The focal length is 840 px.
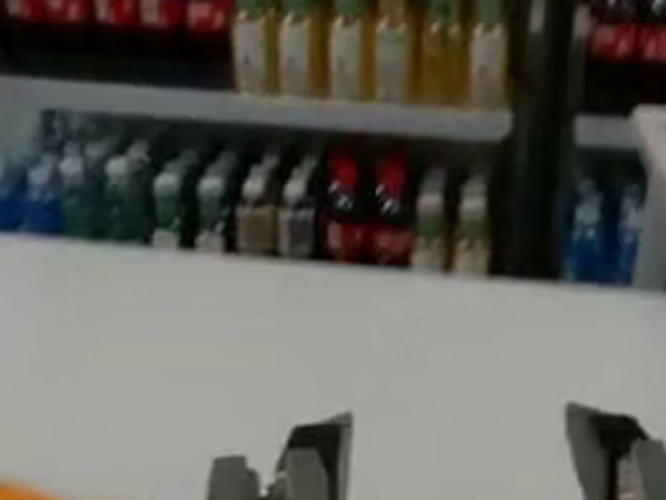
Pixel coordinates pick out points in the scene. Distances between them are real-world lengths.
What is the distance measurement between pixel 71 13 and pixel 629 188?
3.020 feet

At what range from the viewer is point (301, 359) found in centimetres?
49.5

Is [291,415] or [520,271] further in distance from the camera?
[520,271]

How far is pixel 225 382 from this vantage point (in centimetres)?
47.4

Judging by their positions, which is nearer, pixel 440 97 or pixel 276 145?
pixel 440 97

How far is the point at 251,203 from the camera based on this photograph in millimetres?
1369

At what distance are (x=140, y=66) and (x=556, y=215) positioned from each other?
68.3cm

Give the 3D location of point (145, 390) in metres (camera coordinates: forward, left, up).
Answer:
(0.468, 0.099, -0.076)

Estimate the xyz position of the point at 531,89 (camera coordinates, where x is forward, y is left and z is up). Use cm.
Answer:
(112.9, -27.4, 22.1)

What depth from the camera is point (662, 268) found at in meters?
1.100

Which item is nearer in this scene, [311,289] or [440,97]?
[311,289]

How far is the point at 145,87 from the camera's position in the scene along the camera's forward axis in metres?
1.316

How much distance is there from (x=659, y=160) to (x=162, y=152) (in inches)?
35.97

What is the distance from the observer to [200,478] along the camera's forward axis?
0.402 m

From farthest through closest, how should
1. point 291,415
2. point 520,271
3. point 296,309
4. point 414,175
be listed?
1. point 414,175
2. point 520,271
3. point 296,309
4. point 291,415

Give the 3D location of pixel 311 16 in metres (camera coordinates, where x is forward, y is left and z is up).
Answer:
(1.265, 0.028, 0.348)

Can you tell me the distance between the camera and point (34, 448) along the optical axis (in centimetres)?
42.5

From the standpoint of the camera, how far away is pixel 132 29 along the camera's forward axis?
51.43 inches

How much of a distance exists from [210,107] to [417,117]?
314 mm

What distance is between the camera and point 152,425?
0.439 m

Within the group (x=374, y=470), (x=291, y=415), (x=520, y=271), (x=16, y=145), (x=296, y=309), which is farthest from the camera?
(x=16, y=145)

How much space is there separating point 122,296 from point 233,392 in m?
0.138

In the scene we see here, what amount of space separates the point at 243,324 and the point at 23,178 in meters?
1.067
